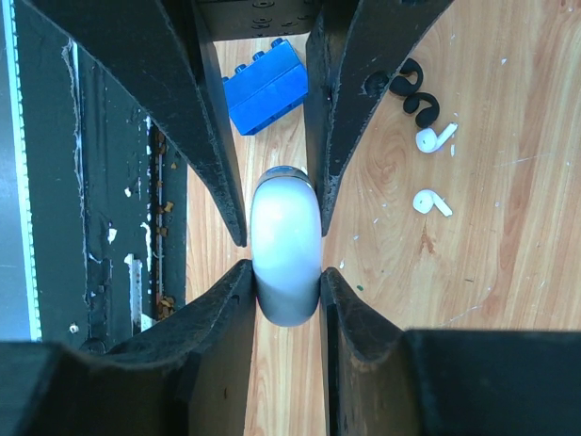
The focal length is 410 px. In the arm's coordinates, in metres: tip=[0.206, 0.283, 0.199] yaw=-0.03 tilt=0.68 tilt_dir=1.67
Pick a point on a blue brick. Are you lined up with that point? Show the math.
Blue brick: at (267, 85)
Spot straight below the gripper: (287, 272)
Error right in the picture ~ -0.036 m
Error up in the picture ~ 0.086 m
Picture right, in the arm's axes = (cos(yaw), sin(yaw)) = (cos(-0.03), sin(-0.03)) = (1.000, -0.030)
Picture up, in the arm's axes = (-sin(yaw), cos(yaw)) = (0.030, 1.000)
Move = error right * picture right + error up * picture up = -0.036 * (1.000, -0.030) + 0.086 * (0.030, 1.000) = (-0.033, 0.087) m
Goal = tip + move = (0.206, 0.283) + (-0.033, 0.087) = (0.173, 0.370) m
Distance to move = sqrt((-0.033)**2 + 0.087**2) = 0.093 m
Lined up (within 0.02 m)? 0.093 >= 0.02, so no
